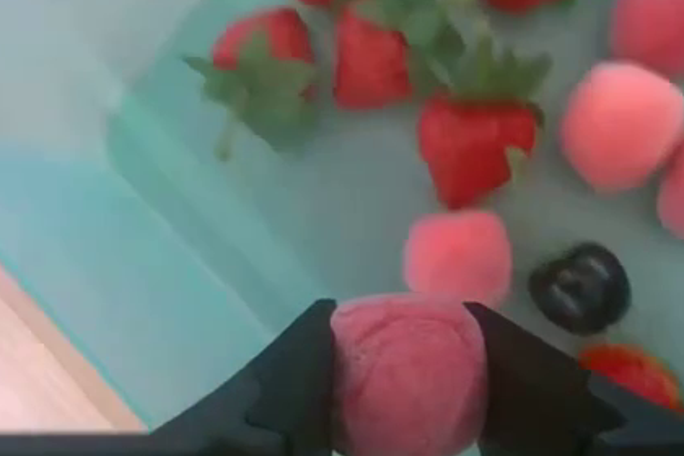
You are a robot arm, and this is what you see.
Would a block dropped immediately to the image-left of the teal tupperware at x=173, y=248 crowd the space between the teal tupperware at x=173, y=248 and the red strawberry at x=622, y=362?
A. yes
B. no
B

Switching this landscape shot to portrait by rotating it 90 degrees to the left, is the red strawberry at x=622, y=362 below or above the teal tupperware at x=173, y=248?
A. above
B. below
A

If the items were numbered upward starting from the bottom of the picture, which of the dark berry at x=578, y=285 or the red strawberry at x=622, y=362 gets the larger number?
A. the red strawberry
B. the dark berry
B

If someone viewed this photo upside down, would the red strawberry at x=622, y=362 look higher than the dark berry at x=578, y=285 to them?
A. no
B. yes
B

